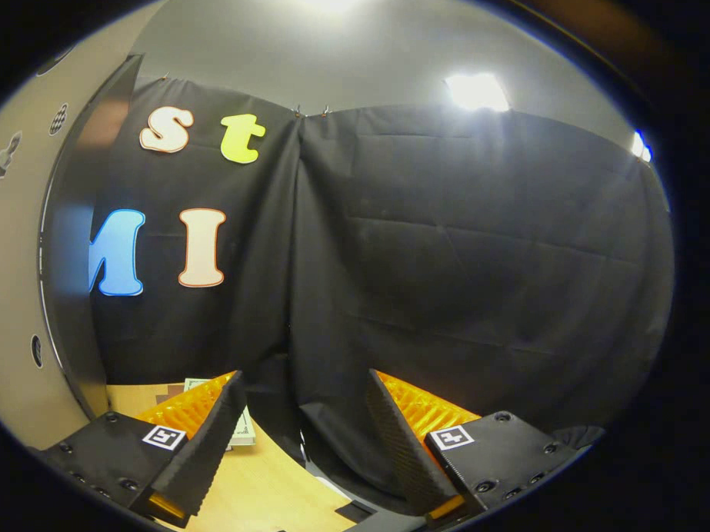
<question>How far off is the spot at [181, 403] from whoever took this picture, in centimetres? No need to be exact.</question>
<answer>8 centimetres</answer>
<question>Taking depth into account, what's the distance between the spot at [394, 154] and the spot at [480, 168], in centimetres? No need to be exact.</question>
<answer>30 centimetres</answer>
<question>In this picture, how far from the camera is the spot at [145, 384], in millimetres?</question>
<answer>525 millimetres</answer>
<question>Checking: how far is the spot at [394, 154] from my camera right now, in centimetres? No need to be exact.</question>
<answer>77 centimetres</answer>
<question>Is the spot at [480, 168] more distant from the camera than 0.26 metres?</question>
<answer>Yes</answer>
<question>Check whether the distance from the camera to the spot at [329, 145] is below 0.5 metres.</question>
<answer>No</answer>
